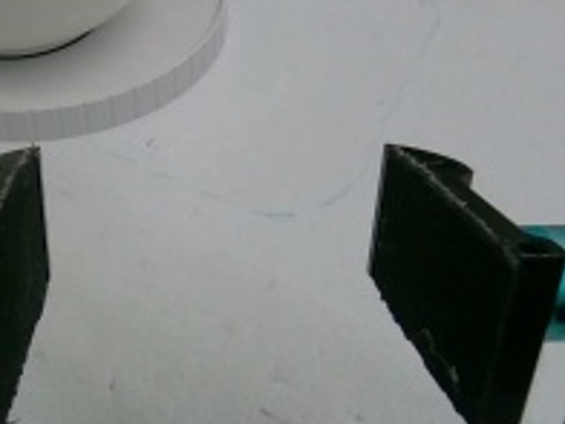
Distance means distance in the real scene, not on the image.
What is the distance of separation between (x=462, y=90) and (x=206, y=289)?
14.9 centimetres

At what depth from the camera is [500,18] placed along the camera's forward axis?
32.1cm

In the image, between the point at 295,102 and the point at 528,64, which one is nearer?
the point at 295,102

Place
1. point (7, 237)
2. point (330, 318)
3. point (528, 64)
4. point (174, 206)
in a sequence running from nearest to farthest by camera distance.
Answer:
1. point (7, 237)
2. point (330, 318)
3. point (174, 206)
4. point (528, 64)

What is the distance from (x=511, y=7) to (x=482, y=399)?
0.28 meters

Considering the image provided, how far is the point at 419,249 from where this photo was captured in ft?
0.33

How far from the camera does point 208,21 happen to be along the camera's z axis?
0.890 feet

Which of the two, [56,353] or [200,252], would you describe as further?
[200,252]

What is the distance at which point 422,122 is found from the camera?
0.867 feet

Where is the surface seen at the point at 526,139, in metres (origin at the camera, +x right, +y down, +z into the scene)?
(0.092, -0.028, 0.265)

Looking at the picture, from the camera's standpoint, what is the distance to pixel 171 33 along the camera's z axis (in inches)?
10.35

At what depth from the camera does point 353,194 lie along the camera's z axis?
233 millimetres

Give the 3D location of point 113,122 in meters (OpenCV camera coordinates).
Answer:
(-0.066, -0.035, 0.239)

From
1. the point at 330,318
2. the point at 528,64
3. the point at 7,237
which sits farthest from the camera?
the point at 528,64

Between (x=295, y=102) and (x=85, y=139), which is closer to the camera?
(x=85, y=139)

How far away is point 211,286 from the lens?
199 millimetres

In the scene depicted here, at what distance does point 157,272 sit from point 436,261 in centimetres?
12.3

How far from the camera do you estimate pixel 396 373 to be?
7.46 inches

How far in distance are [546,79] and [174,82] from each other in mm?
159

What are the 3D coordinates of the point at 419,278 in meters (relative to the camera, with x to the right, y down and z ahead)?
(0.020, 0.010, 0.099)

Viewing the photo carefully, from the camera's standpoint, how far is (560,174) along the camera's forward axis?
0.837 feet

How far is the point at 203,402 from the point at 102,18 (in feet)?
0.49
